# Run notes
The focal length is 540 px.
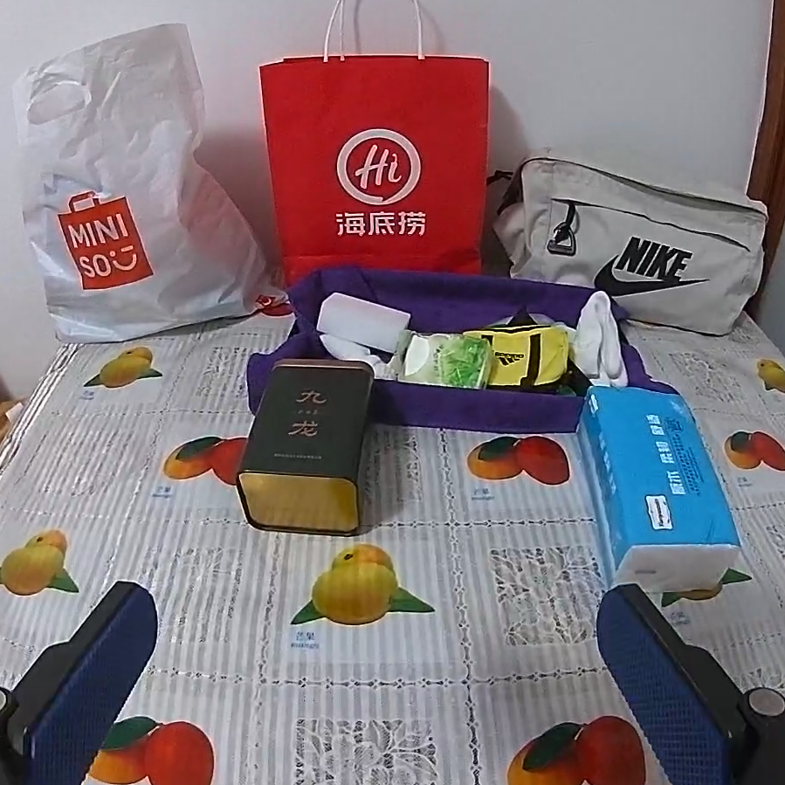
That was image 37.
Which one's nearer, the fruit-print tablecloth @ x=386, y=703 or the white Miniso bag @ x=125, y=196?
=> the fruit-print tablecloth
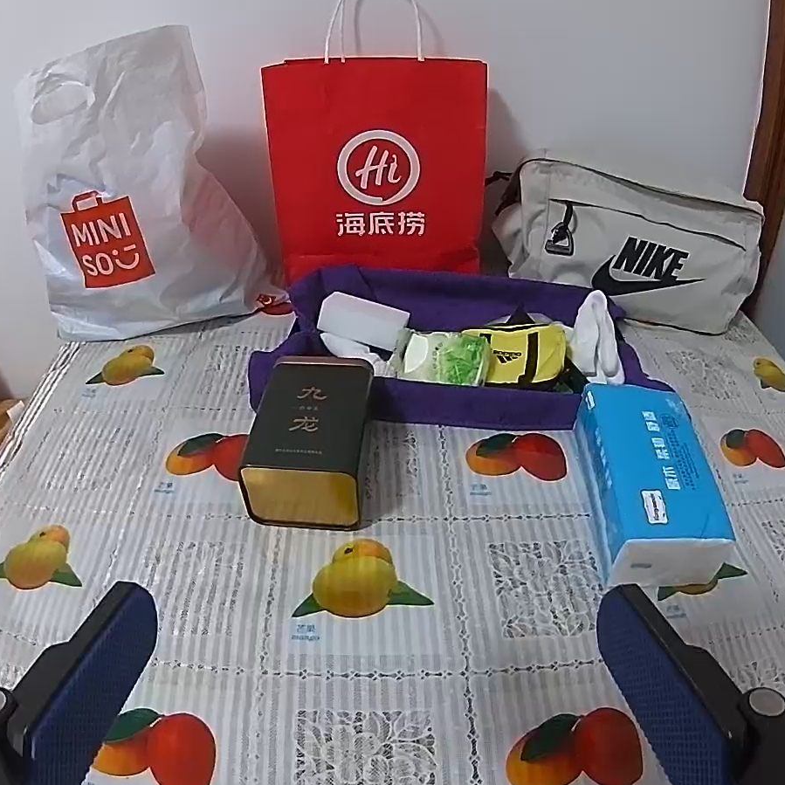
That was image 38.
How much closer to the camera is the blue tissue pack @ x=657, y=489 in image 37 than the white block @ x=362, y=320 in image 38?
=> 17.7 centimeters
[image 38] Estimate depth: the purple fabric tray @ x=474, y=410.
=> 44.3 centimeters
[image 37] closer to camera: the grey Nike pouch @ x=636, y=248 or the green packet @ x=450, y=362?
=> the green packet
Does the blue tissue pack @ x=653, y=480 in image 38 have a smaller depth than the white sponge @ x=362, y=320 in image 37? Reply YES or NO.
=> YES
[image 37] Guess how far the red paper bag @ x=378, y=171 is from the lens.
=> 50.8 centimeters
